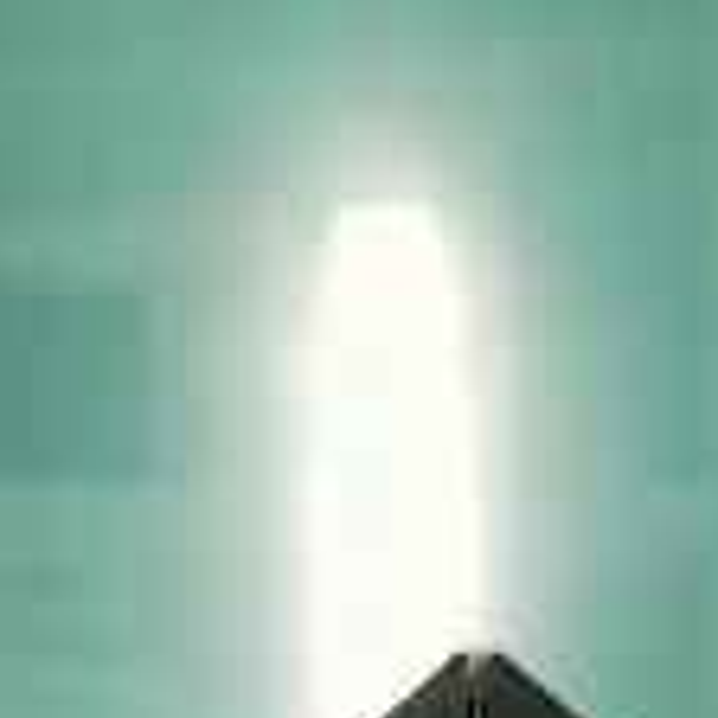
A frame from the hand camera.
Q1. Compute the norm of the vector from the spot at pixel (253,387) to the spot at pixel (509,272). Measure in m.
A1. roughly 0.072 m

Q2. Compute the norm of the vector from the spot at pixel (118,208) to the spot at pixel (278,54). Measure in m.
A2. roughly 0.057 m

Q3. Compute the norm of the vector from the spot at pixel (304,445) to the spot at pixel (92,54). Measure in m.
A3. roughly 0.114 m

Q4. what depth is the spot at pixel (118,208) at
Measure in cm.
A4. roughly 38.2 cm

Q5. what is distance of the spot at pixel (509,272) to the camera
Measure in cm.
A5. roughly 34.8 cm

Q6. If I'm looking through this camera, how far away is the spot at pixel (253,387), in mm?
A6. roughly 371 mm

